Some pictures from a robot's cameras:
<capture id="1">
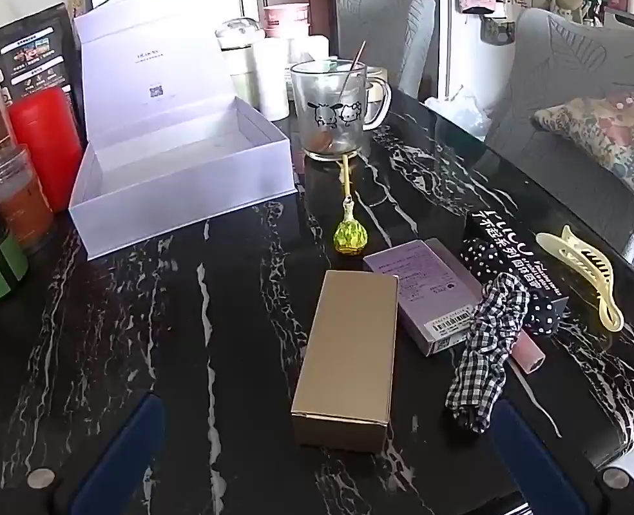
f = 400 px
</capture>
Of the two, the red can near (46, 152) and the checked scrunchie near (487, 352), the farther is the red can.
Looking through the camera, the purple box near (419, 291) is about twenty-five centimetres away.
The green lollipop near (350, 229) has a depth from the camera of thirty centimetres.
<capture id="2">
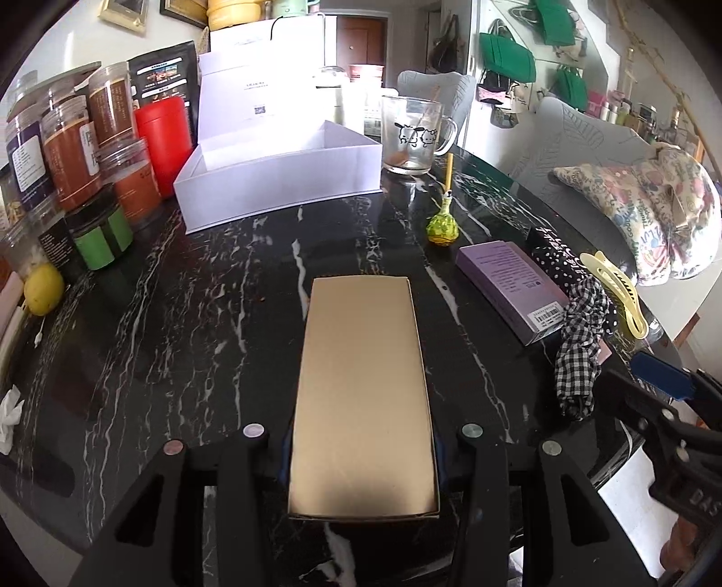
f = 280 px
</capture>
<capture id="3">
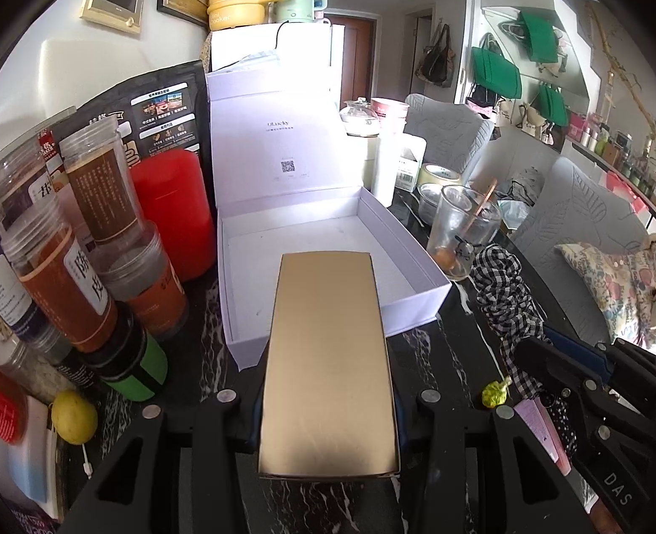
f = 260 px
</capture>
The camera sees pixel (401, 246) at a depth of thirty-two centimetres.
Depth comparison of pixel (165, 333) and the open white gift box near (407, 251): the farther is the open white gift box near (407, 251).
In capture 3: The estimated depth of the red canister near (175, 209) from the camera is twenty-four centimetres.
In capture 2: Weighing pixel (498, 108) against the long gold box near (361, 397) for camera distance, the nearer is the long gold box near (361, 397).
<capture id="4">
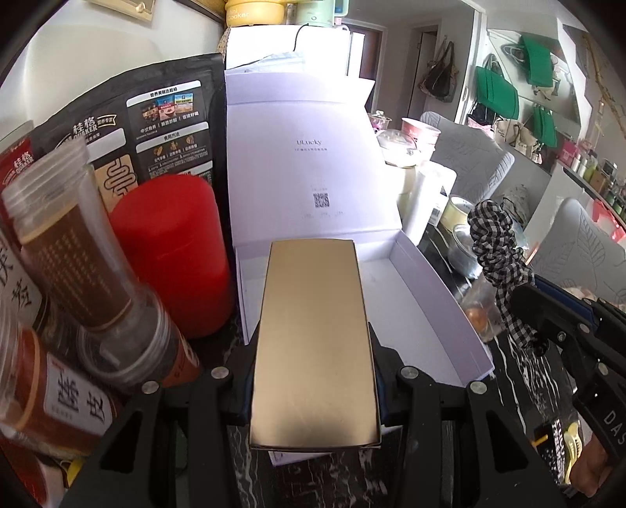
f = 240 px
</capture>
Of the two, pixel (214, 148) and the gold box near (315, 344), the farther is pixel (214, 148).
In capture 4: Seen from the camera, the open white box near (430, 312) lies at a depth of twenty-seven centimetres.
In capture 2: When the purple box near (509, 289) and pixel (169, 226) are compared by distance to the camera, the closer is the purple box near (509, 289).
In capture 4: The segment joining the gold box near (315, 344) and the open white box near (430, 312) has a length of twenty-four centimetres.
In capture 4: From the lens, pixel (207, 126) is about twenty-two centimetres away.
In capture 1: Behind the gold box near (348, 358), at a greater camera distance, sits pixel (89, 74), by thirty-one centimetres.
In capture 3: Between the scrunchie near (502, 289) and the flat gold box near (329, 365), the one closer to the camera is the flat gold box.
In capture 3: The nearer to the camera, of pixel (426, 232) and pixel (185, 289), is pixel (185, 289).
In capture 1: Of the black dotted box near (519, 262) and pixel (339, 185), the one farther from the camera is pixel (339, 185).
